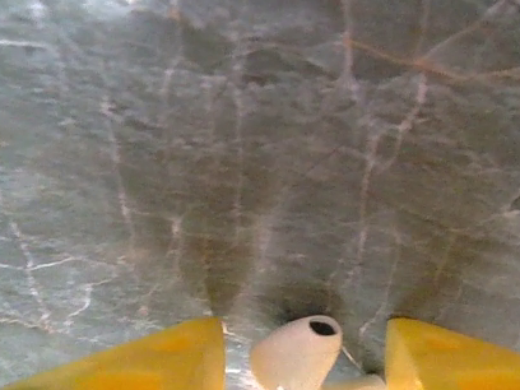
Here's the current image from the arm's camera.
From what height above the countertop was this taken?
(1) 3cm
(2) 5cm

2

